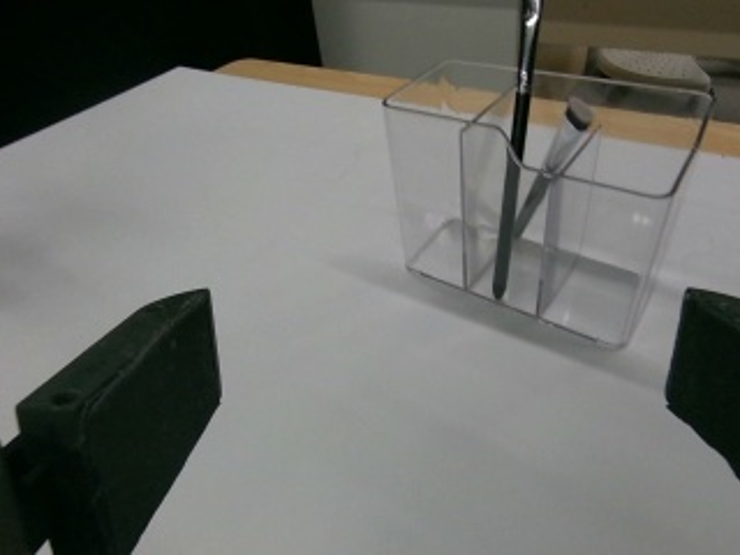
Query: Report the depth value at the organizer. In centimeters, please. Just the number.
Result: 20.9
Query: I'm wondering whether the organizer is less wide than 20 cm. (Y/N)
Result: Y
